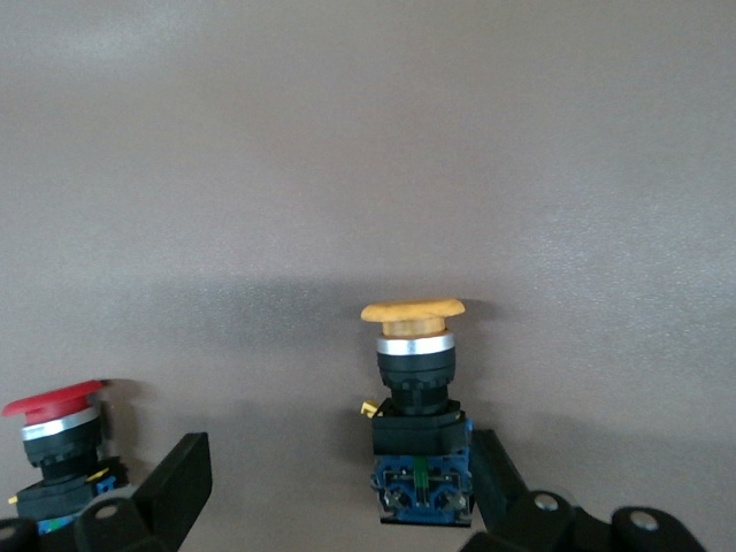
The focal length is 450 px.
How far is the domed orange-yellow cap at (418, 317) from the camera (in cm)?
16.2
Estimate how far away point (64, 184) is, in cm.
23.3
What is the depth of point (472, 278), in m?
0.183
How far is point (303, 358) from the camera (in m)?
0.197
